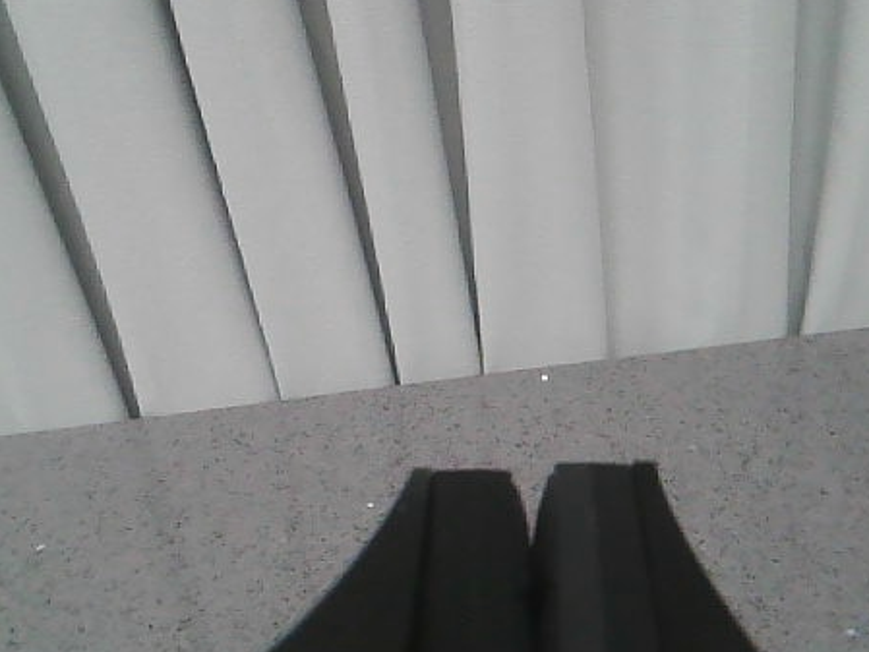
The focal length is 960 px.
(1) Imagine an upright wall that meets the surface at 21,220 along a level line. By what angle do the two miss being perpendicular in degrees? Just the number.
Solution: 89
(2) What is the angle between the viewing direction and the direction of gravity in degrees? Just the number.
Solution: 60
